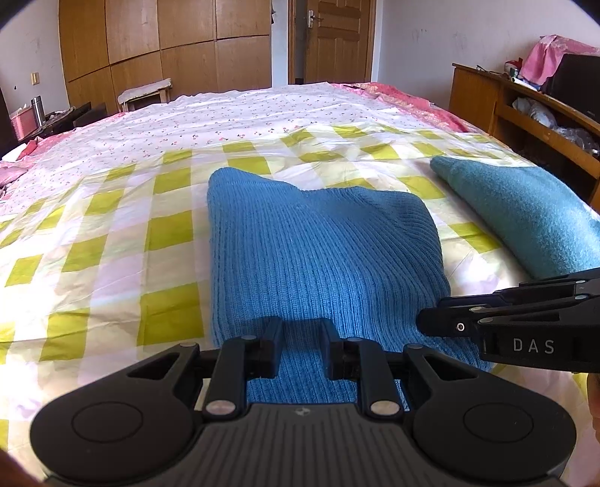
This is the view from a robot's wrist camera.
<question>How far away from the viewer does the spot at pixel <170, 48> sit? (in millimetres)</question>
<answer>1445 millimeters</answer>
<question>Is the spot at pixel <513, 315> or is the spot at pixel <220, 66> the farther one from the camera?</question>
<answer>the spot at pixel <220, 66></answer>
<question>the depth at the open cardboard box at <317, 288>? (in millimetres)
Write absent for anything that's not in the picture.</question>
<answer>absent</answer>
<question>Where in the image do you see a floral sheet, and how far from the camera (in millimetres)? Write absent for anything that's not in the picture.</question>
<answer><224, 112>, 690 millimeters</answer>
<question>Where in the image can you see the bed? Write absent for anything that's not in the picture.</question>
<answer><112, 209></answer>
